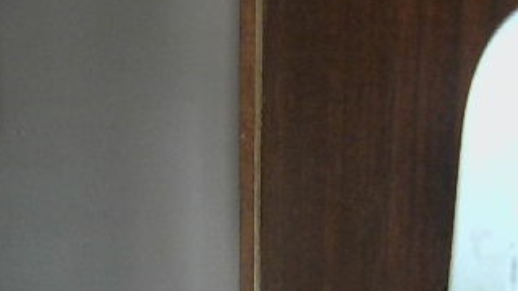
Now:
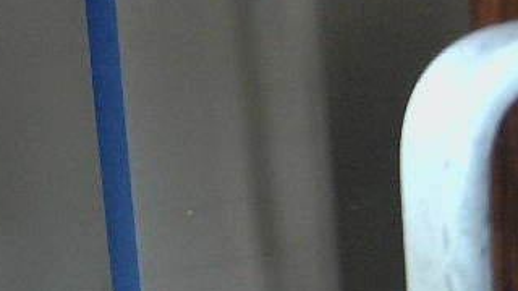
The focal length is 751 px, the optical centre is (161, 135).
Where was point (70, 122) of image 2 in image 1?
out of view
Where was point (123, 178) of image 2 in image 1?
out of view
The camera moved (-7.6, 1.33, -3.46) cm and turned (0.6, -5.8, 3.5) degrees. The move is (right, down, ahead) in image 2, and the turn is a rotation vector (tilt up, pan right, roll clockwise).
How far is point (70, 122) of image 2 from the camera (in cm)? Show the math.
Same point in image 1: out of view, so can't triangulate
Estimated depth: about 24.8 cm
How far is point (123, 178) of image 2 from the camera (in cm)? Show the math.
Same point in image 1: out of view, so can't triangulate
Estimated depth: about 25.6 cm
